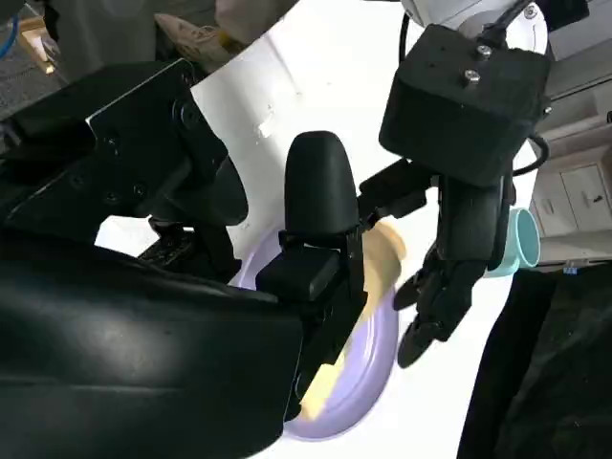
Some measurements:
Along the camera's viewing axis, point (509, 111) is 5.1 inches out.
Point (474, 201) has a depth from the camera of 7.0 inches.
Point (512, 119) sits 5.1 inches from the camera.
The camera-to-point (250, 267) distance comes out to 11.8 inches.
